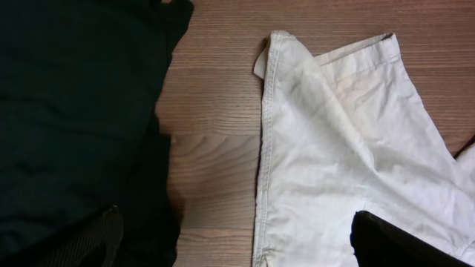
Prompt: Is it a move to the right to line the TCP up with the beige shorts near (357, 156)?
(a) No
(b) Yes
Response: (b) Yes

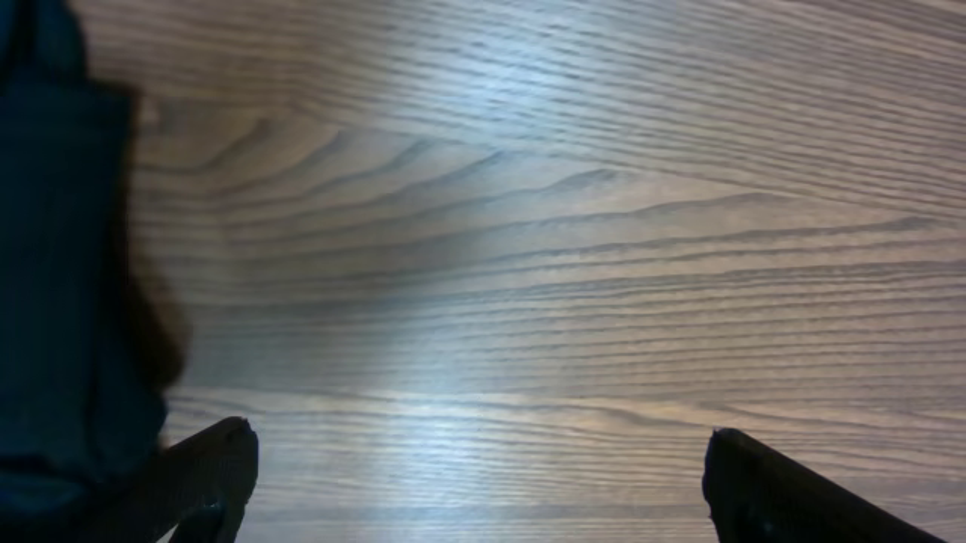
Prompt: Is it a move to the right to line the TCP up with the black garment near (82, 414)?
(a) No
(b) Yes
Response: (a) No

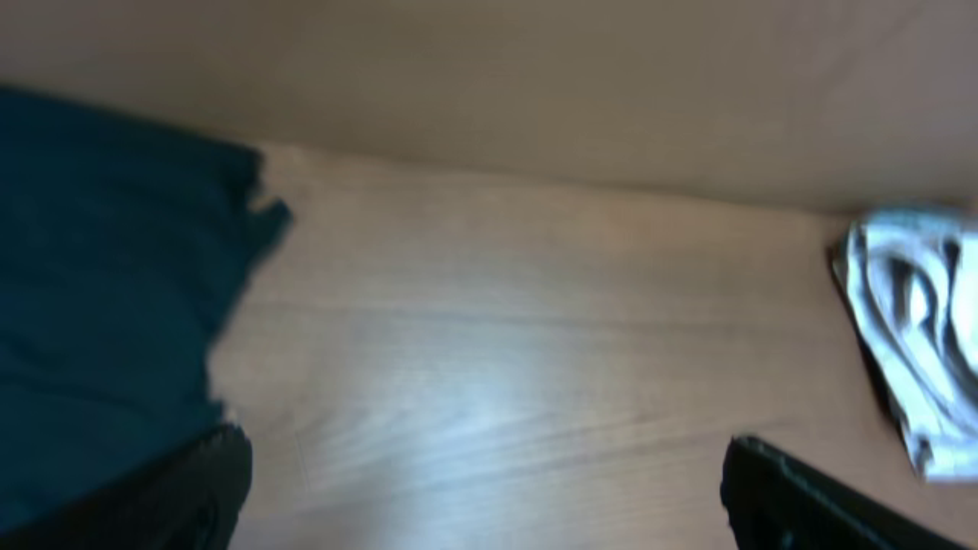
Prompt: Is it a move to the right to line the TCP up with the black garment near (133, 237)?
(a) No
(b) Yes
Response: (a) No

